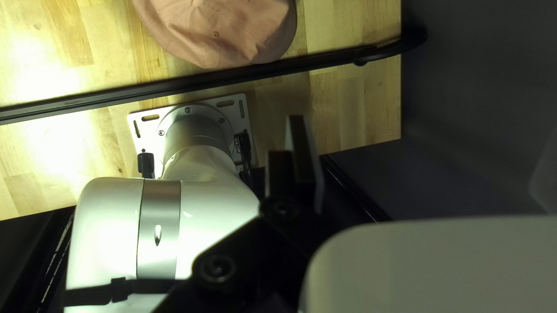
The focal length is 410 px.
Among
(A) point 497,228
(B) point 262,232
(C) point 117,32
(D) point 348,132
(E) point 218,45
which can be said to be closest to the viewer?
(A) point 497,228

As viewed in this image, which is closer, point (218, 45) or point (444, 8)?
point (218, 45)

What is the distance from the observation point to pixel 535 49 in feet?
1.508

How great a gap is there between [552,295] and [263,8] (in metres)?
0.481

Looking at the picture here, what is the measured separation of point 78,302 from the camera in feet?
1.073

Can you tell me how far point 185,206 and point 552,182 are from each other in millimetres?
286

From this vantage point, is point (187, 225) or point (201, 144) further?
point (201, 144)

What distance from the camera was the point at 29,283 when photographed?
1.017 metres

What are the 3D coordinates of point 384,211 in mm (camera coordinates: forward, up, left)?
(928, -122, -233)

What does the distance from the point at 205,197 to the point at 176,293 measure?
28.9 cm

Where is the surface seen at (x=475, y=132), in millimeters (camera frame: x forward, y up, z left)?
(582, 34, -269)

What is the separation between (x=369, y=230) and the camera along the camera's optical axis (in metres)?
0.078

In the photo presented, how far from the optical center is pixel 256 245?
9.9 centimetres

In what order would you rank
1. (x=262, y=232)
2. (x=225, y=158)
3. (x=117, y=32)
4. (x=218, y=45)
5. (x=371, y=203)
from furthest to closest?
(x=371, y=203), (x=117, y=32), (x=218, y=45), (x=225, y=158), (x=262, y=232)

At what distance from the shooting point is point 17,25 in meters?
0.543

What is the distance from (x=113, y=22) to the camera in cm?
57.1

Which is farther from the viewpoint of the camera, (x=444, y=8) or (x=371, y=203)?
(x=371, y=203)

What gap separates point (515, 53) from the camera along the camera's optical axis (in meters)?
0.487

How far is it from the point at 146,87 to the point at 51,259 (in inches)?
31.69

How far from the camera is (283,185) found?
0.386ft

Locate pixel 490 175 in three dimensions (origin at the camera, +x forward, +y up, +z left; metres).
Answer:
(0.574, -0.025, -0.283)

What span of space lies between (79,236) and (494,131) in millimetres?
503

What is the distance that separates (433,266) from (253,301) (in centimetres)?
4.7
